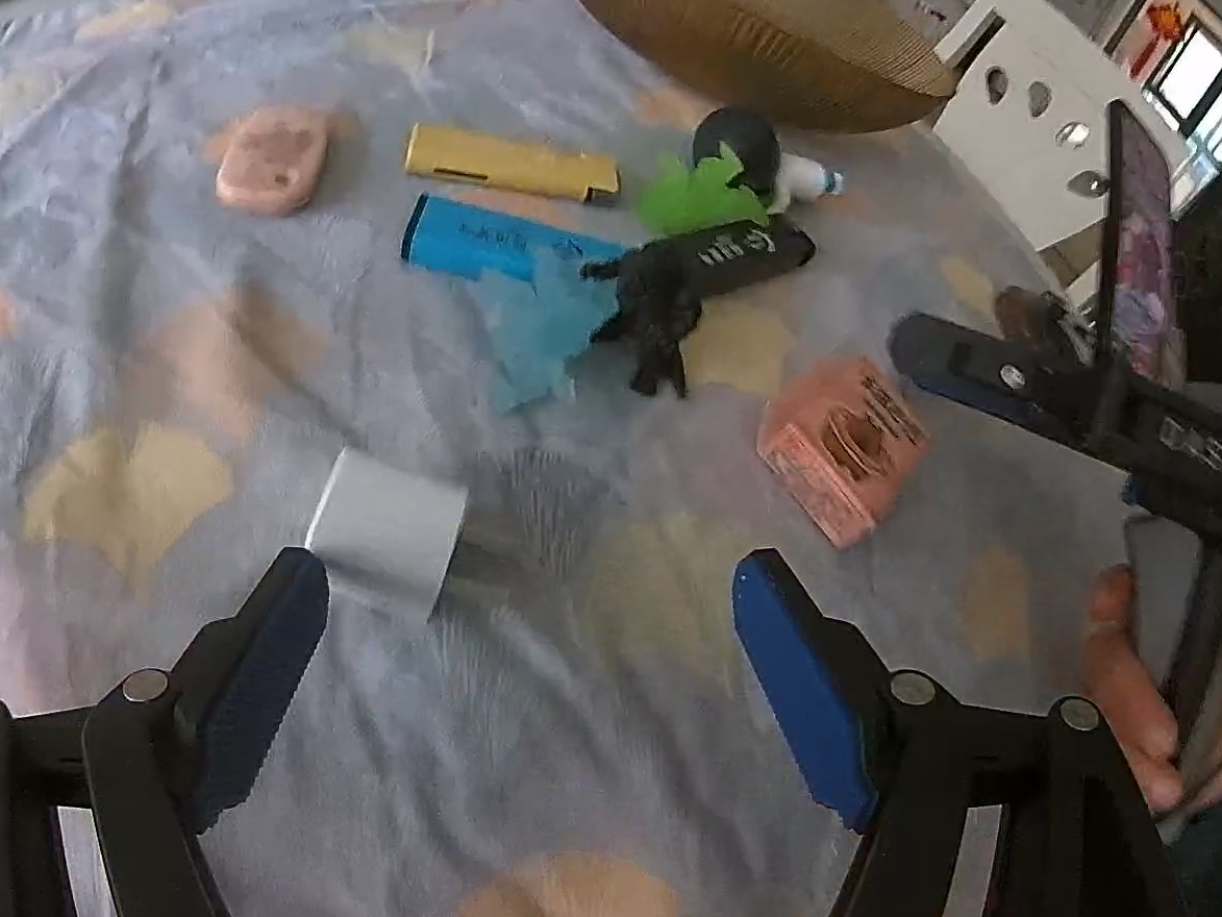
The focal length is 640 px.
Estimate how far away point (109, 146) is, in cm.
19.3
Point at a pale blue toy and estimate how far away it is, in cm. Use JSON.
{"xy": [546, 338], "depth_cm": 17.5}
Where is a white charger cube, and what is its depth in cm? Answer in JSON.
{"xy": [387, 530], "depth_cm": 12.4}
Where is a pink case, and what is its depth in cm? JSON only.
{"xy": [272, 171], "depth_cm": 19.3}
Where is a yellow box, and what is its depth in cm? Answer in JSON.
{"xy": [509, 166], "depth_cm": 22.2}
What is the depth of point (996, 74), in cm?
57.2
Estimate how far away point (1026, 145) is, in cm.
55.9
